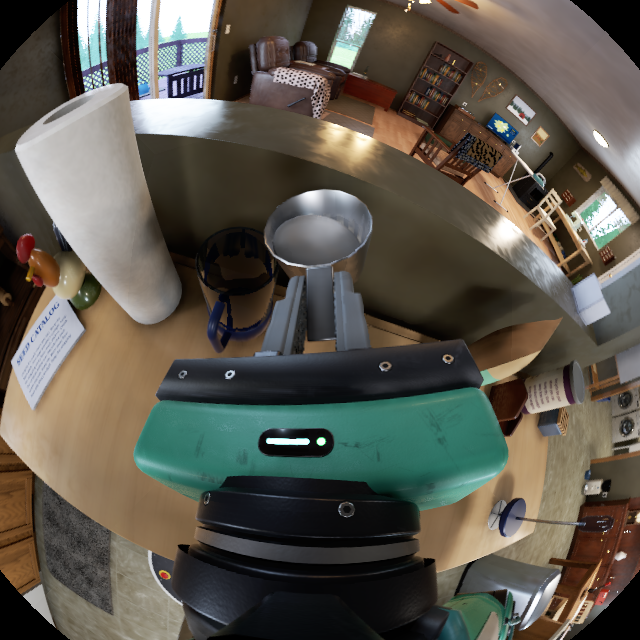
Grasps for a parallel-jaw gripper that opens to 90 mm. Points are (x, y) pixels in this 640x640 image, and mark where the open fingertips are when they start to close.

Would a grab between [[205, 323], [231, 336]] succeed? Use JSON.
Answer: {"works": true}

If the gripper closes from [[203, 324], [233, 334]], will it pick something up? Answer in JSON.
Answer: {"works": true}

